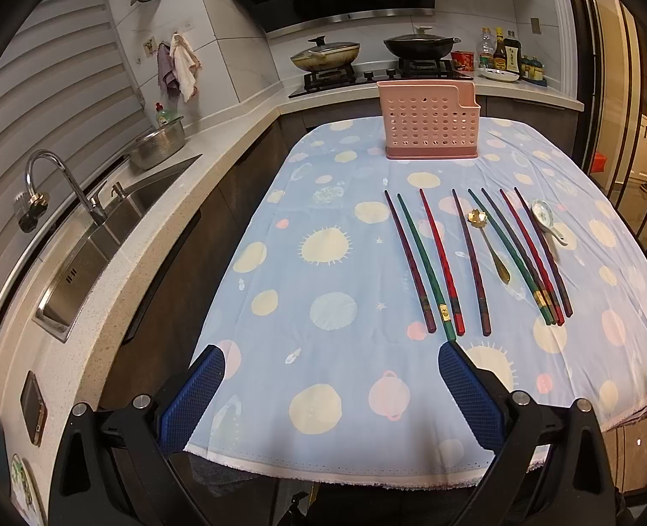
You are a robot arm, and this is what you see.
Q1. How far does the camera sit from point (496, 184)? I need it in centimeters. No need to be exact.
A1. 35

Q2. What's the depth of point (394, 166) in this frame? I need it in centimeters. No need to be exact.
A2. 44

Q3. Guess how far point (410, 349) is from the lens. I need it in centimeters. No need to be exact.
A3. 22

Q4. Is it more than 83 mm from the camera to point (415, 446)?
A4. yep

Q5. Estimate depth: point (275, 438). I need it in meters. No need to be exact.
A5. 0.19

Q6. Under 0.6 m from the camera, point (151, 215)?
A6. yep

